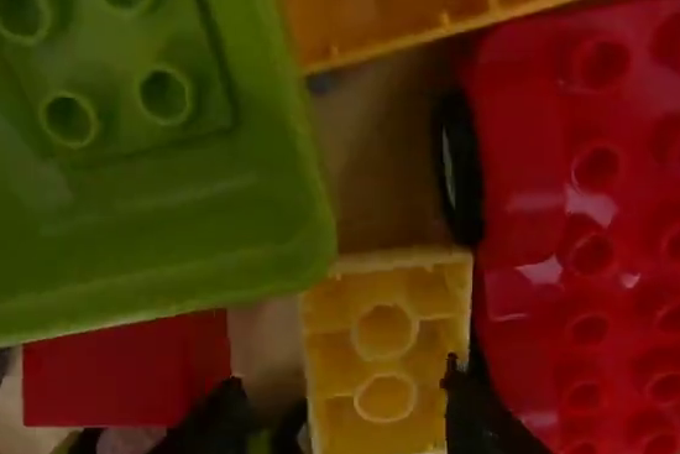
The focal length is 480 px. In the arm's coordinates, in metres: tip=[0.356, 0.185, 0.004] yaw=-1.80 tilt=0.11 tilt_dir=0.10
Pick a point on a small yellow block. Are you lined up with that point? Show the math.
Small yellow block: at (385, 401)
Where the gripper would land: (346, 400)
Offset right in the image ≈ 0.007 m
Offset up in the image ≈ 0.000 m
Image right, in the arm's axes = (cos(yaw), sin(yaw)) = (cos(-1.80), sin(-1.80)) = (-0.227, -0.974)
Image up, in the arm's axes = (-sin(yaw), cos(yaw)) = (0.974, -0.227)
Move = offset right × image right + offset up × image up = 0.007 × (-0.227, -0.974) + 0.000 × (0.974, -0.227) = (-0.002, -0.007) m
Goal = tip + move = (0.356, 0.185) + (-0.002, -0.007) = (0.354, 0.178) m
Distance to move = √((-0.002)² + (-0.007)²) = 0.007 m
Lined up (within 0.02 m)? 0.007 < 0.02, so yes
